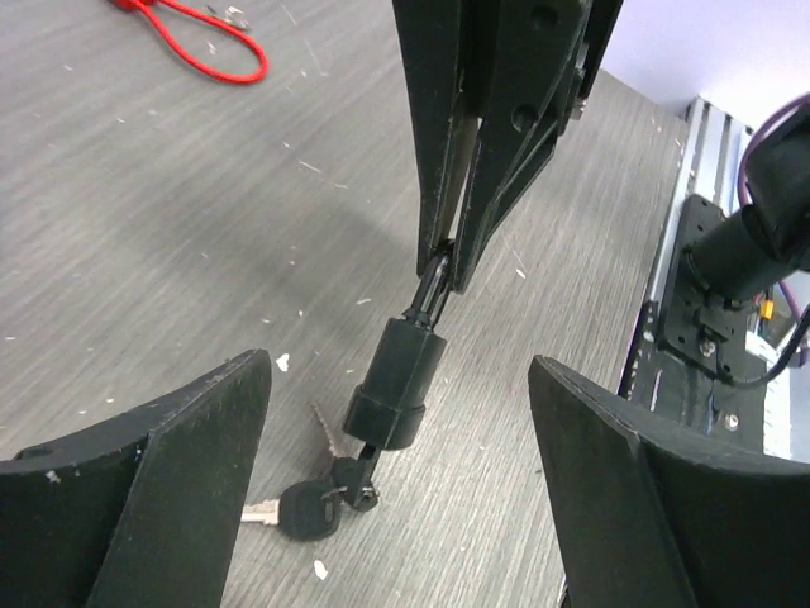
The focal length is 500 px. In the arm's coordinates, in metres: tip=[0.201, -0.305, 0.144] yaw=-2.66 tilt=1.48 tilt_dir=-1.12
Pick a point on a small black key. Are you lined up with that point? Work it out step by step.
Small black key: at (310, 506)
Going straight down, the gripper lands at: (367, 413)
Error right in the picture ≈ -0.010 m
Error up in the picture ≈ -0.019 m
Picture right, in the arm's axes = (cos(yaw), sin(yaw)) = (cos(-2.66), sin(-2.66)) = (-0.886, -0.463)
Picture up, in the arm's axes = (-sin(yaw), cos(yaw)) = (0.463, -0.886)
Move = error right × picture right + error up × picture up = -0.010 × (-0.886, -0.463) + (-0.019) × (0.463, -0.886) = (0.000, 0.021) m
Goal = tip + move = (0.201, -0.305) + (0.000, 0.021) = (0.201, -0.284) m
Distance to move = √(0.000² + 0.021²) = 0.021 m
Lined up (within 0.02 m)? 0.021 ≥ 0.02, so no
